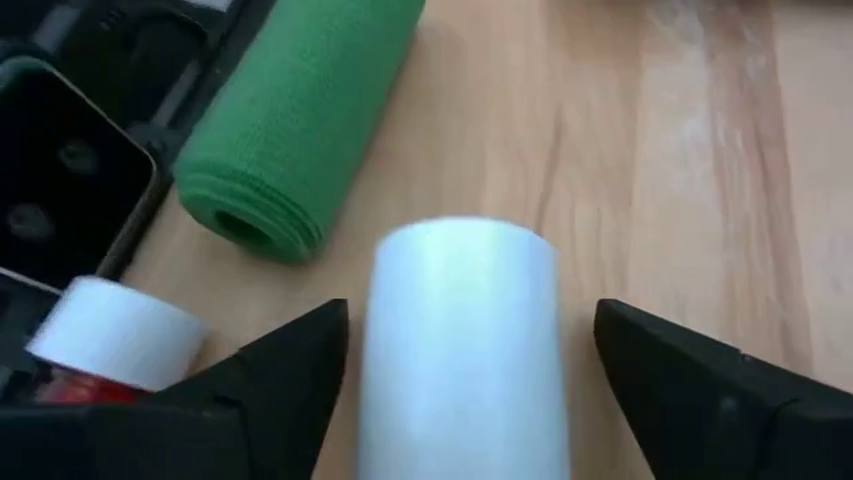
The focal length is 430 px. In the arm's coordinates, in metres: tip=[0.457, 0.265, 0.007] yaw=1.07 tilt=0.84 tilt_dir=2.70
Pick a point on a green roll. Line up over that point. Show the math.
Green roll: at (300, 127)
Where the gripper would land: (471, 315)
Gap right in the image ~ -0.039 m
Gap up in the image ~ 0.037 m
Image right, in the arm's axes = (cos(yaw), sin(yaw)) = (cos(1.07), sin(1.07)) = (0.480, 0.877)
Image up, in the arm's axes = (-sin(yaw), cos(yaw)) = (-0.877, 0.480)
Move = gap right * image right + gap up * image up = -0.039 * (0.480, 0.877) + 0.037 * (-0.877, 0.480) = (-0.051, -0.016) m
Goal = tip + move = (0.457, 0.265) + (-0.051, -0.016) = (0.406, 0.249) m
Length of the move = sqrt((-0.051)**2 + (-0.016)**2) = 0.053 m
Lined up before the move (within 0.02 m)? 0.053 >= 0.02, so no
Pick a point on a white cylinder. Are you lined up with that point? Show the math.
White cylinder: at (460, 352)
Where the gripper would land: (471, 315)
Gap right in the image ~ -0.004 m
Gap up in the image ~ -0.016 m
Image right, in the arm's axes = (cos(yaw), sin(yaw)) = (cos(1.07), sin(1.07)) = (0.480, 0.877)
Image up, in the arm's axes = (-sin(yaw), cos(yaw)) = (-0.877, 0.480)
Move = gap right * image right + gap up * image up = -0.004 * (0.480, 0.877) + (-0.016) * (-0.877, 0.480) = (0.012, -0.011) m
Goal = tip + move = (0.457, 0.265) + (0.012, -0.011) = (0.469, 0.254) m
Length of the move = sqrt(0.012**2 + (-0.011)**2) = 0.016 m
Lined up (within 0.02 m)? 0.016 < 0.02, so yes
